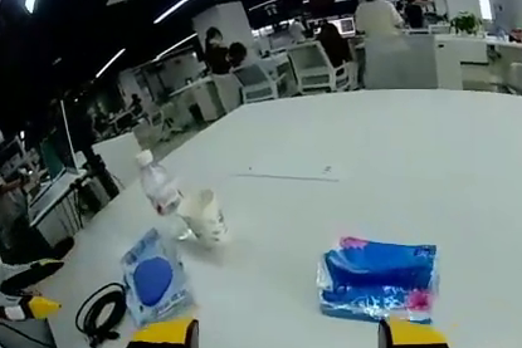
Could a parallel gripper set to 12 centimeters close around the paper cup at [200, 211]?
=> Yes
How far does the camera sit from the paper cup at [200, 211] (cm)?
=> 39 centimeters
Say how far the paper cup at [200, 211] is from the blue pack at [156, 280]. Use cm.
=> 14 centimeters
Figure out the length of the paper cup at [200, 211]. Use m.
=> 0.09 meters
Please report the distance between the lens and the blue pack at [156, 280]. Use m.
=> 0.38 meters
